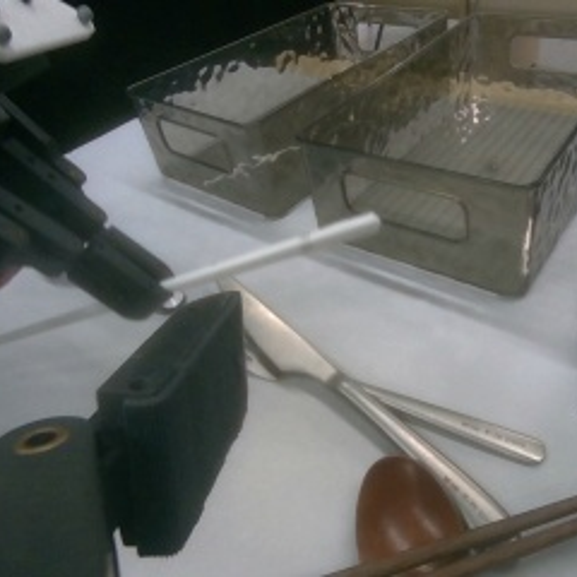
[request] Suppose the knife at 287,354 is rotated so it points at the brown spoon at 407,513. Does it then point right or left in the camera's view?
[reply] right
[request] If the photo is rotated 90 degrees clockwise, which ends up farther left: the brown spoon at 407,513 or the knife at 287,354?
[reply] the brown spoon
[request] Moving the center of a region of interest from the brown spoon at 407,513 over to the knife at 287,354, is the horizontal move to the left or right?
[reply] left
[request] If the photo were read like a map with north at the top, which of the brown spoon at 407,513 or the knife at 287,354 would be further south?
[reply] the brown spoon
